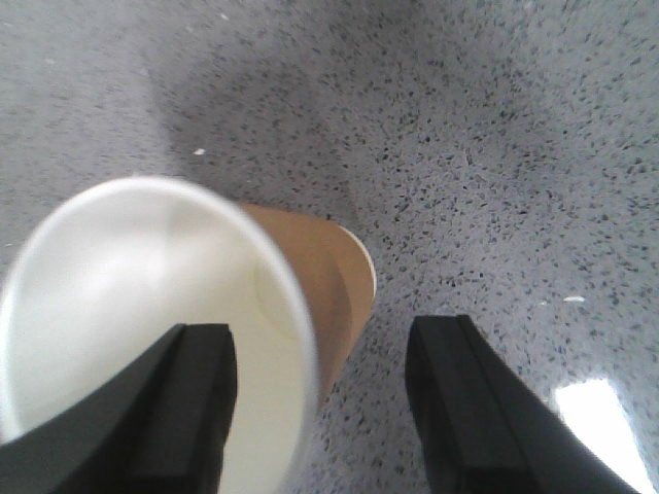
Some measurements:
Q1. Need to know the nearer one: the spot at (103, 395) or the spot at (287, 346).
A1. the spot at (103, 395)

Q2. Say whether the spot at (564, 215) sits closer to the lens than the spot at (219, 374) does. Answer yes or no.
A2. no

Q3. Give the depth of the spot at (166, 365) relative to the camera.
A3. 91mm

